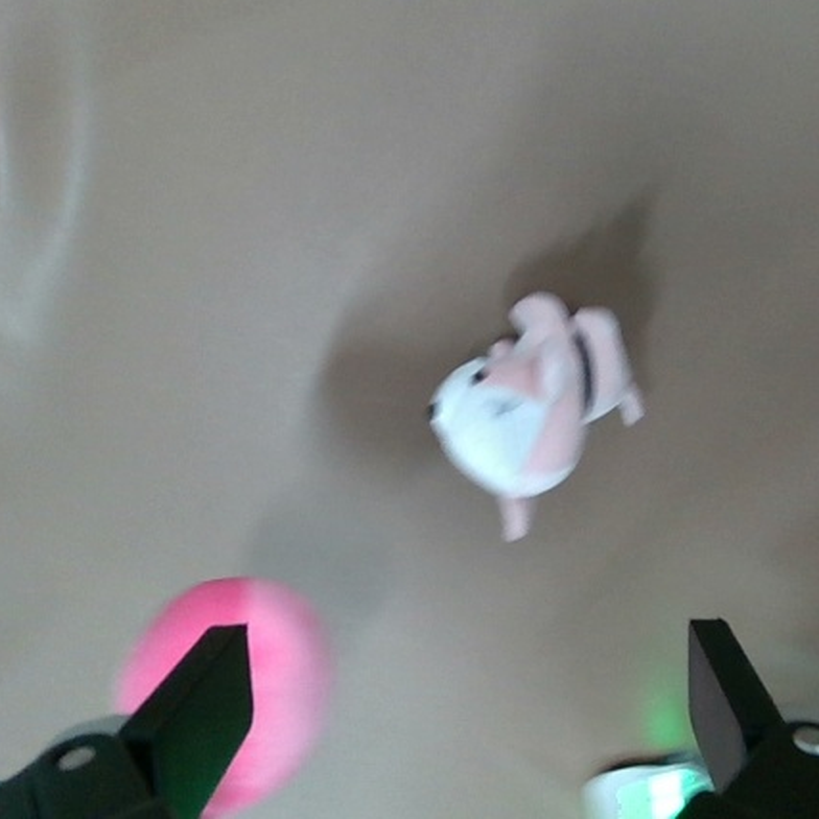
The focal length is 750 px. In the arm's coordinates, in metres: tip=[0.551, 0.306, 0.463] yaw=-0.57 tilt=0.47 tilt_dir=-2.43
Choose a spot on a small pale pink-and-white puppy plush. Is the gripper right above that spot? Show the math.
Small pale pink-and-white puppy plush: pixel (511, 411)
Spot straight below the gripper: (585, 109)
Gap right in the image: about -0.037 m
Gap up in the image: about -0.169 m
Image right, in the arm's axes = (cos(yaw), sin(yaw)) = (cos(-0.57), sin(-0.57)) = (0.842, -0.540)
Image up, in the arm's axes = (-sin(yaw), cos(yaw)) = (0.540, 0.842)
Move = gap right * image right + gap up * image up = -0.037 * (0.842, -0.540) + (-0.169) * (0.540, 0.842) = (-0.122, -0.122) m
Goal = tip + move = (0.551, 0.306) + (-0.122, -0.122) = (0.429, 0.184) m
Distance to move = sqrt((-0.122)^2 + (-0.122)^2) = 0.173 m
Lined up (within 0.02 m)? 0.173 >= 0.02, so no
